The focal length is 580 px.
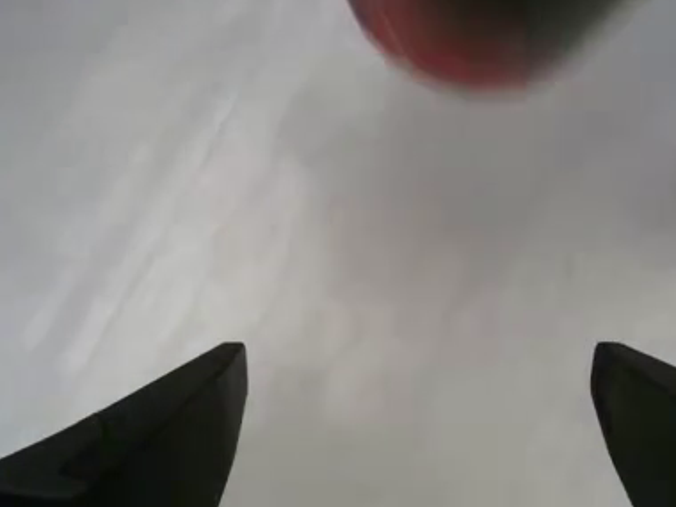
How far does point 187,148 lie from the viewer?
21.5 centimetres

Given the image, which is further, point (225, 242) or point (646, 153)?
point (646, 153)

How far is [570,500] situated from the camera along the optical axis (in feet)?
0.65

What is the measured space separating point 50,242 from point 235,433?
0.13 metres

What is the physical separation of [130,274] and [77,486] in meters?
0.15

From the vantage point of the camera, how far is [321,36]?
23.1 cm

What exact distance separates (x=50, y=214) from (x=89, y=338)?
0.05 meters

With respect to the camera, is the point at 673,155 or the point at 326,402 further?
the point at 673,155

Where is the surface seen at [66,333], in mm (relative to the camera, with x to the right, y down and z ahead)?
(-91, 27, 195)

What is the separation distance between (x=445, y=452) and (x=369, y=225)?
8.6cm

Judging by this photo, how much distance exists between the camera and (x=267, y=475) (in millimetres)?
191

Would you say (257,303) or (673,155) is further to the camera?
(673,155)

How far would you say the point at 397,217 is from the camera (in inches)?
8.52

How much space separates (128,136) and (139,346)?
0.08 meters

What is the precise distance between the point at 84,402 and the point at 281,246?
0.08 m

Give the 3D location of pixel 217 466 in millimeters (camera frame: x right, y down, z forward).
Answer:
(-19, 34, 91)

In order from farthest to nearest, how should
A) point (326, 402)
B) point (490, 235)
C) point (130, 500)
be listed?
point (490, 235) → point (326, 402) → point (130, 500)

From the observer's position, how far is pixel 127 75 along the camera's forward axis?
0.718 feet

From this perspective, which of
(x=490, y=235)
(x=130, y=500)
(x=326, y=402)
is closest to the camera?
(x=130, y=500)

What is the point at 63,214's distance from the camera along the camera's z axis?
20.4cm

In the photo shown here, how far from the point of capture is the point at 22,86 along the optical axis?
0.21 m

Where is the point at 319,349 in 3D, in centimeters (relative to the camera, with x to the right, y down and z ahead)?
(-0.6, 3.4, 20.2)

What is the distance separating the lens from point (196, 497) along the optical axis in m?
0.08
